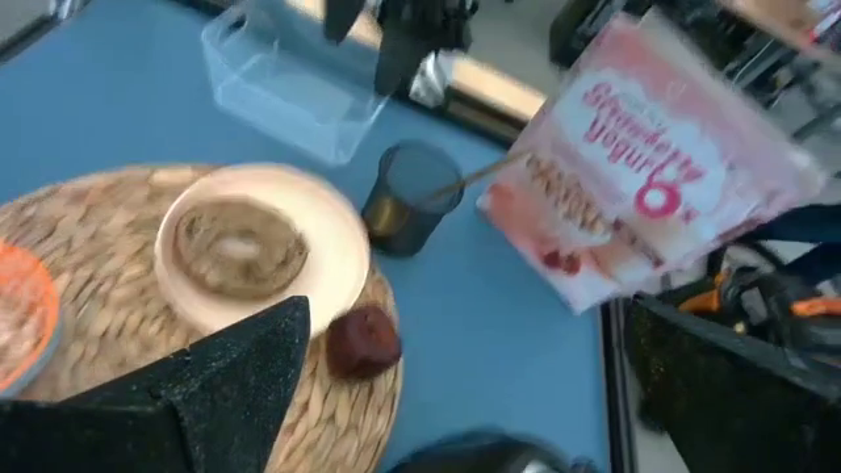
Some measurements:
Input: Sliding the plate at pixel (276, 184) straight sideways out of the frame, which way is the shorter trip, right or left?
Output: Left.
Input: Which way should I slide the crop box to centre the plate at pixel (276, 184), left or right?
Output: Left.
